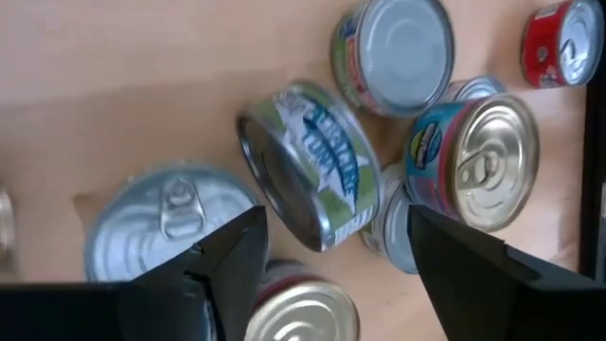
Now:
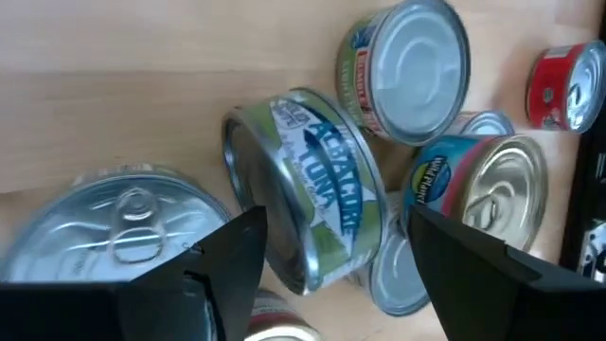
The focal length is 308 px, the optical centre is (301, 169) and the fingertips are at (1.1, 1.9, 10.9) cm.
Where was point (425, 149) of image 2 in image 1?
[420, 118]
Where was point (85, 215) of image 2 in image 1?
[140, 204]
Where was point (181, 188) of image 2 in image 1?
[211, 176]
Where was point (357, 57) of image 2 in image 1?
[347, 45]
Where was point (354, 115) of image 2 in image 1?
[352, 96]
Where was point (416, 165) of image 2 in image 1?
[413, 133]
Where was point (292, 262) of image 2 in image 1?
[309, 224]
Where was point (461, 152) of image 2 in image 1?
[450, 117]
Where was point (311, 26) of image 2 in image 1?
[302, 24]
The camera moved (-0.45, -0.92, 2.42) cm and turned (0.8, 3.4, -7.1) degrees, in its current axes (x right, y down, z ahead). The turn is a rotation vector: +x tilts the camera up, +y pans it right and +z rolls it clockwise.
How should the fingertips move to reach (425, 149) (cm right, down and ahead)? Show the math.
Match in image 1: (420, 118)
Lens distortion: small
Without the rotation = (420, 118) rotated by (-0.8, -3.4, 7.1) degrees = (404, 137)
Disparity in x = 404 - 425 = -21 px
Pixels from centre = 404 - 301 = 103 px
Depth = (focal length * move right - pixels from centre * move ahead) / disparity = (308 * (-0.45) - 103 * 2.42) / (-21) = (-138.6 - 249.26) / (-21) = -387.86 / (-21) = 18.5 cm
Right of the camera = (x - centre x) * depth / focal length = (425 - 301) * 18.5 / 308 = 7.4 cm
Down from the camera = (y - centre y) * depth / focal length = (149 - 169) * 18.5 / 308 = -1.2 cm
Offset = (right, down, depth) - fingertips = (7.4, -1.2, 18.5) - (1.1, 1.9, 10.9) = (6.3, -3.1, 7.6) cm
Is that point where the fingertips would close? no
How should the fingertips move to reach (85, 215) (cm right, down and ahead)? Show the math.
Match in image 1: (140, 204)
Lens distortion: small
Without the rotation = (140, 204) rotated by (-0.8, -3.4, 7.1) degrees = (112, 188)
Disparity in x = 112 - 85 = 27 px
Pixels from centre = 112 - 301 = -189 px
Depth = (focal length * move right - pixels from centre * move ahead) / disparity = (308 * (-0.45) - (-189) * 2.42) / 27 = (-138.6 - (-457.38)) / 27 = 318.78 / 27 = 11.8 cm
Right of the camera = (x - centre x) * depth / focal length = (85 - 301) * 11.8 / 308 = -8.3 cm
Down from the camera = (y - centre y) * depth / focal length = (215 - 169) * 11.8 / 308 = 1.8 cm
Offset = (right, down, depth) - fingertips = (-8.3, 1.8, 11.8) - (1.1, 1.9, 10.9) = (-9.4, -0.1, 0.9) cm
Is that point where the fingertips would close? no
